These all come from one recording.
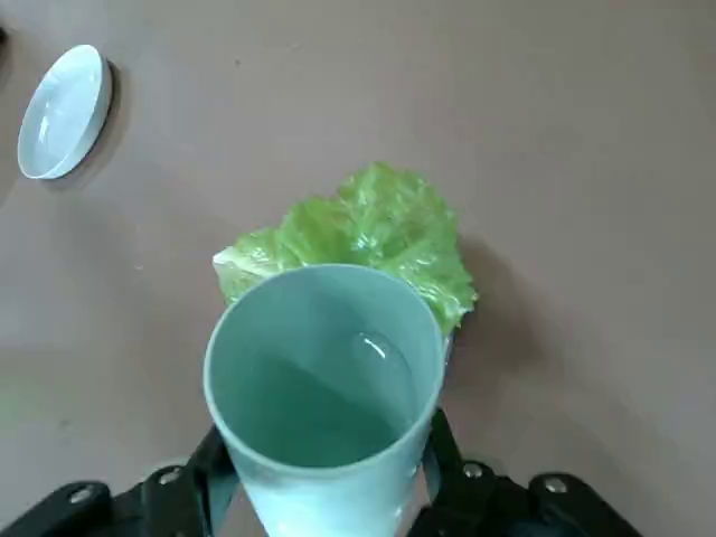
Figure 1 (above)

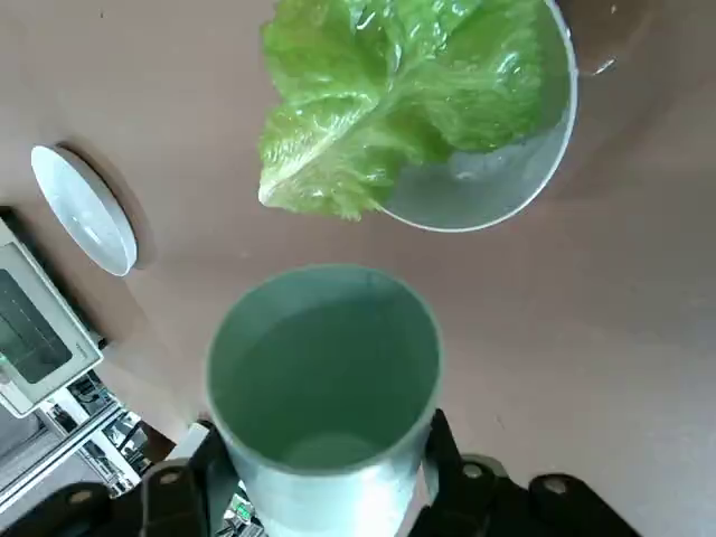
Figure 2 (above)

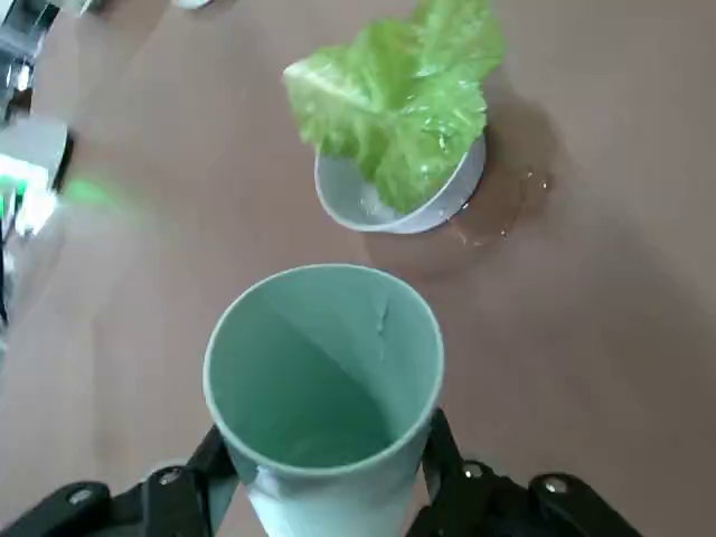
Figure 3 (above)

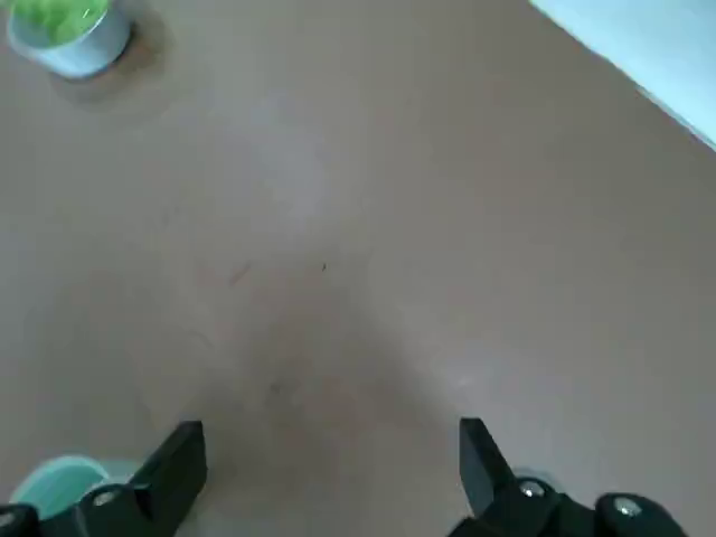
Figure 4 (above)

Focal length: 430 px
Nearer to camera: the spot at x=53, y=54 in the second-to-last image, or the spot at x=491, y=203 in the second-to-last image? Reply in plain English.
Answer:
The spot at x=491, y=203 in the second-to-last image, by the look of it.
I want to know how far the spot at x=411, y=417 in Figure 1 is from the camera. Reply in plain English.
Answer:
Around 5.9 in.
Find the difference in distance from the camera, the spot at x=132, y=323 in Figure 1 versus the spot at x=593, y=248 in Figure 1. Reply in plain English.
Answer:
7.0 in more distance.
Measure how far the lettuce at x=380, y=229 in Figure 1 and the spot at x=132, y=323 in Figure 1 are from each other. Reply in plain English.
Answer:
Approximately 11.8 in.
